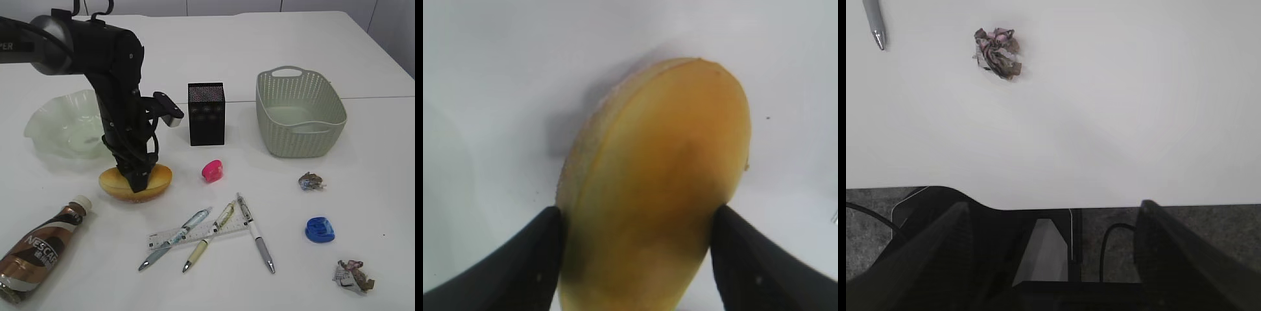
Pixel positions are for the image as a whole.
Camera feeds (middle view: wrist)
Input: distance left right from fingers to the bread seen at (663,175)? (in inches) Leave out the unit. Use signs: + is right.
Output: 0.3
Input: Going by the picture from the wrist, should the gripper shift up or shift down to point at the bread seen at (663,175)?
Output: up
